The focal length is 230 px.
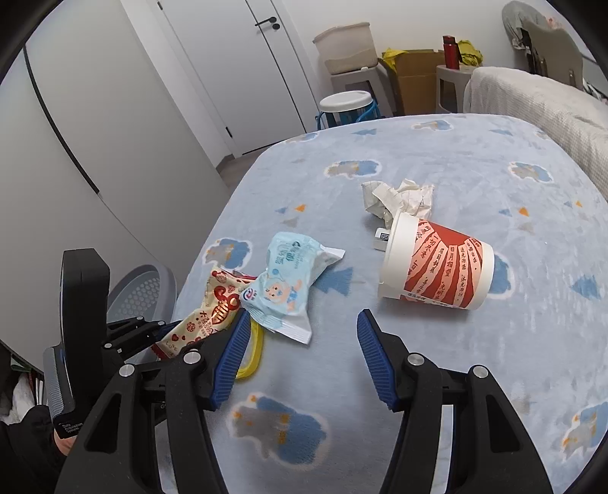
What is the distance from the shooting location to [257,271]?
0.269 meters

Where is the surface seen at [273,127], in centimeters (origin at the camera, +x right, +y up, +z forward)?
(-25.3, 103.5, 168.5)

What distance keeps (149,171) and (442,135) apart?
847 millimetres

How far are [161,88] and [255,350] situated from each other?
102.2 cm

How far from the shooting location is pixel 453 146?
30.1 cm

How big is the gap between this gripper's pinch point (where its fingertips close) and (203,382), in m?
0.074

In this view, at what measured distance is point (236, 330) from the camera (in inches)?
3.79

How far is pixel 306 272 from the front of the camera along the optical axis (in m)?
0.200

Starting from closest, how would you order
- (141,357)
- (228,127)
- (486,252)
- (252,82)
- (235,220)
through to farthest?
1. (486,252)
2. (141,357)
3. (235,220)
4. (252,82)
5. (228,127)

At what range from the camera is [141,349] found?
6.25 inches

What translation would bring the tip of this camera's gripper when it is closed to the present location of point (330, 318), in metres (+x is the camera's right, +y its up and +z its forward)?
(0.021, -0.020, 0.070)

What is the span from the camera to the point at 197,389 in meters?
0.061

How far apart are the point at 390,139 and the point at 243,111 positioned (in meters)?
1.674

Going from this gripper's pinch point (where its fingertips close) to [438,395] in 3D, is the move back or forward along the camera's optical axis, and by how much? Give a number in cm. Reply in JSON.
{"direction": "back", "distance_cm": 7.5}

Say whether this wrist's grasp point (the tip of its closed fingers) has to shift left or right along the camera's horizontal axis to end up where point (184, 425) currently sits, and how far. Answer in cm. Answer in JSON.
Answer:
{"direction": "left", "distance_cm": 3.3}

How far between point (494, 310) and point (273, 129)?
1.937 m

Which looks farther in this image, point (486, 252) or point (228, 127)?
point (228, 127)

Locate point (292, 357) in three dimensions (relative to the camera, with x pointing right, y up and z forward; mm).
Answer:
(-11, -88, 187)

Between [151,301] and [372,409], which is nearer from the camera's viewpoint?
[372,409]

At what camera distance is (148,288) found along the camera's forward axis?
398 millimetres

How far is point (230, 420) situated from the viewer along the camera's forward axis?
16.0 centimetres

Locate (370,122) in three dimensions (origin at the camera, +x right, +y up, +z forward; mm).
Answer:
(147, 293, 446)

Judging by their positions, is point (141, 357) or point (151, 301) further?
point (151, 301)

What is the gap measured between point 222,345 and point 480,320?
18.7 centimetres

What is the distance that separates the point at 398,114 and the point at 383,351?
1.653m

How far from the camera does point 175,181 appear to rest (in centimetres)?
75.7

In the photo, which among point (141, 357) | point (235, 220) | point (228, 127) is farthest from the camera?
point (228, 127)
